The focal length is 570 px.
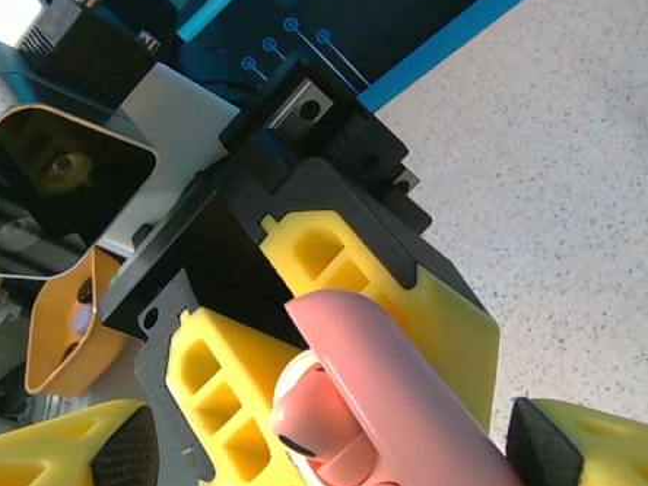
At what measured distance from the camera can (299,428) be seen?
99 millimetres

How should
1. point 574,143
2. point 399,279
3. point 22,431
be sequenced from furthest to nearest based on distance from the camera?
point 574,143 > point 399,279 > point 22,431

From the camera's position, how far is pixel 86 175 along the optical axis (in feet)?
0.424

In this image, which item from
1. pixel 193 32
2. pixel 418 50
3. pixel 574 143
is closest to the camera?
pixel 574 143

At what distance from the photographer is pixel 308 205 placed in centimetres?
13.9

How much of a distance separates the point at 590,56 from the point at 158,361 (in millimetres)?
514

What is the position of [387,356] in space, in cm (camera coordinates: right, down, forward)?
(1.0, 1.8, 9.3)

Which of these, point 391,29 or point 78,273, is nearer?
point 391,29

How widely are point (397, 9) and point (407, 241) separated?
2.049 feet

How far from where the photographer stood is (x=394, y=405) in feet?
0.290

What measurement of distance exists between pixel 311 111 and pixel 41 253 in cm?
8.0

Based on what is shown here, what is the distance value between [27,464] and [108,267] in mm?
875

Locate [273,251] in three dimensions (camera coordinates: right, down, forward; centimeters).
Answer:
(-1.2, 0.2, 14.1)

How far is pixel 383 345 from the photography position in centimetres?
9.5

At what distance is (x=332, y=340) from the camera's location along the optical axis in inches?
3.79

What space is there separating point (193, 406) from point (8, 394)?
2788mm

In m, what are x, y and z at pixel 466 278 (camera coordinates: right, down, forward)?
(0.122, 0.030, 0.493)

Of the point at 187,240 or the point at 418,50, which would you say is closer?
the point at 187,240

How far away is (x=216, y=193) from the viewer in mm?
157

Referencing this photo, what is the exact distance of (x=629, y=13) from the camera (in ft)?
1.676

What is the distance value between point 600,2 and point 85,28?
1.834ft

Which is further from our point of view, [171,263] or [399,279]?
[171,263]

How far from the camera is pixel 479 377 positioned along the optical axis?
132 millimetres
